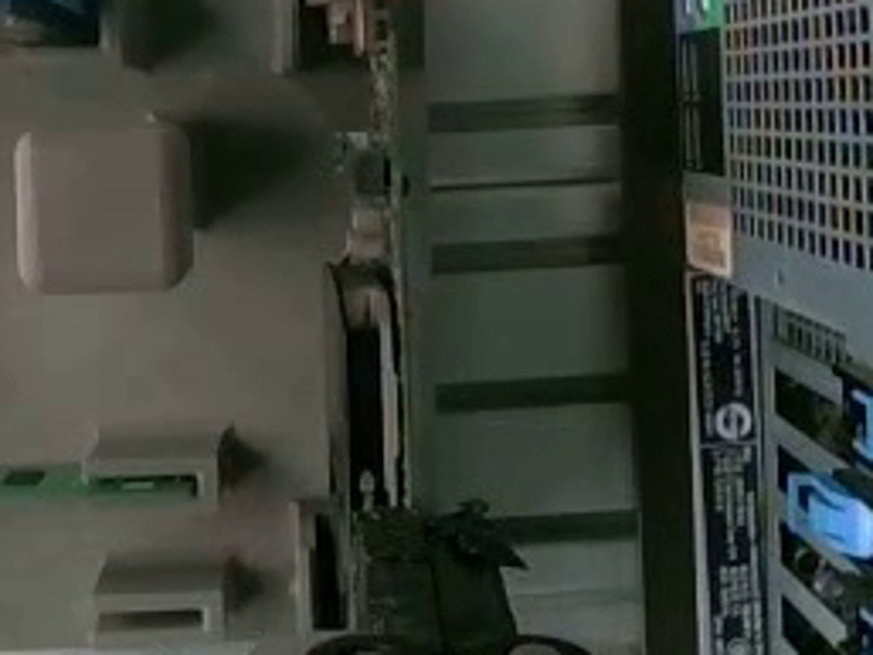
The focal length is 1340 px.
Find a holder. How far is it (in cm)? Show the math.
Pixel: (100, 222)
Edge pixels: (18, 205), (191, 205)
Size in pixels = 191 - 18 = 173 px
Actual size ≈ 3.0 cm
Distance from the camera = focal length × actual size / size in pixels = 1340 × 3.0 / 173 = 23.2 cm
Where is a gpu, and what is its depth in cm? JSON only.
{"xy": [371, 337], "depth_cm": 29.8}
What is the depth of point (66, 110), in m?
0.369
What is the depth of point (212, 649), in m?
0.369
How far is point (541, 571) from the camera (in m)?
0.382
